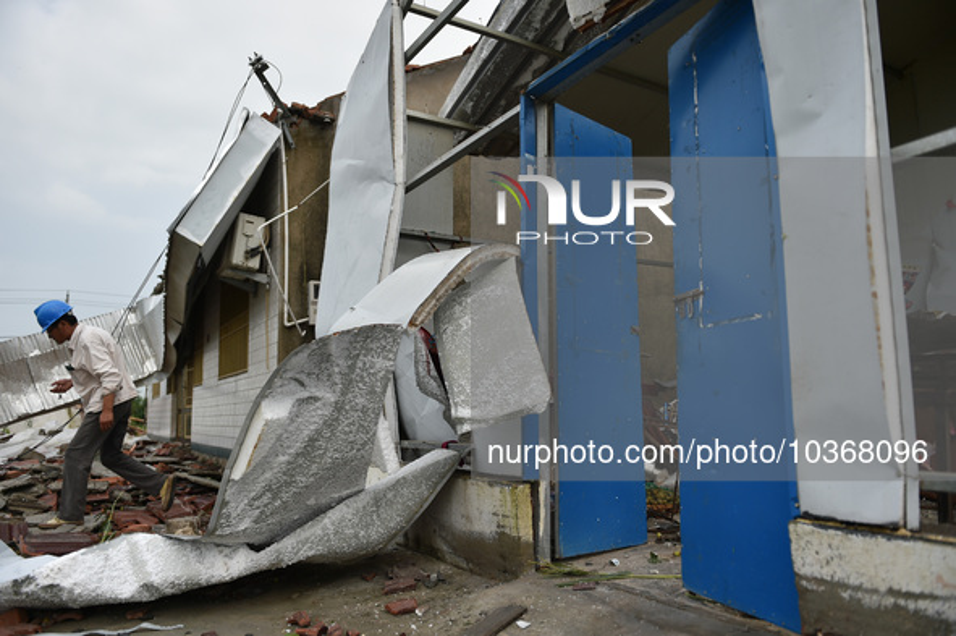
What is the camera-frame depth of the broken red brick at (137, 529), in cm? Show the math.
Opposite edges: (120, 529), (152, 527)
True span across the view ≈ 24.0 cm
Span in pixels = √((152 - 120)² + (529 - 527)²) = 32 px
Focal length ≈ 630 px
Distance from the camera = focal length × true span / span in pixels = 630 × 24.0 / 32 = 472.5 cm
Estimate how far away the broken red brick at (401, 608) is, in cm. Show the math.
Opposite edges: (384, 609), (418, 604)
True span across the view ≈ 17.9 cm
Span in pixels = √((418 - 384)² + (609 - 604)²) = 34 px
Distance from the camera = focal length × true span / span in pixels = 630 × 17.9 / 34 = 331.7 cm
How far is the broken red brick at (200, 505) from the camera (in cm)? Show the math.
Opposite edges: (180, 500), (215, 502)
True span across the view ≈ 34.2 cm
Span in pixels = √((215 - 180)² + (502 - 500)²) = 35 px
Distance from the camera = focal length × true span / span in pixels = 630 × 34.2 / 35 = 615.6 cm
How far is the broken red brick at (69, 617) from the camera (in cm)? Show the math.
Opposite edges: (49, 618), (83, 613)
True span across the view ≈ 17.4 cm
Span in pixels = √((83 - 49)² + (618 - 613)²) = 34 px
Distance from the camera = focal length × true span / span in pixels = 630 × 17.4 / 34 = 322.4 cm
